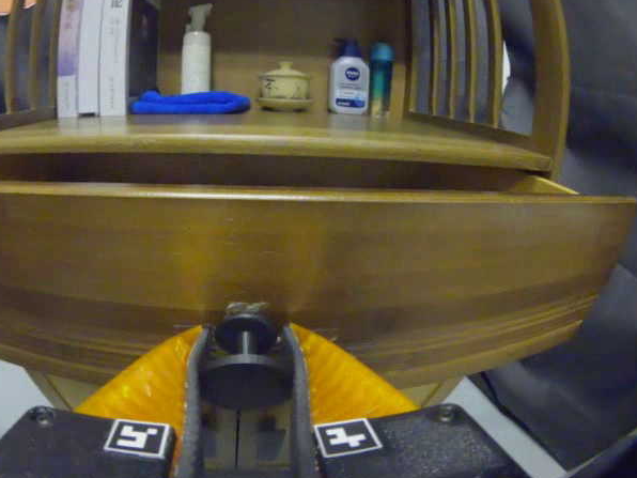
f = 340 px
* **estimated depth of the tallest book near x=130, y=32 (centimetres):** 29.9
* **estimated depth of the blue-and-white bottle near x=348, y=79 (centimetres):** 47.6
* **estimated depth of pixel x=397, y=376 (centimetres):** 19.2
* **estimated depth of pixel x=238, y=59 (centimetres):** 46.4
* **estimated depth of pixel x=37, y=20 (centimetres):** 21.0
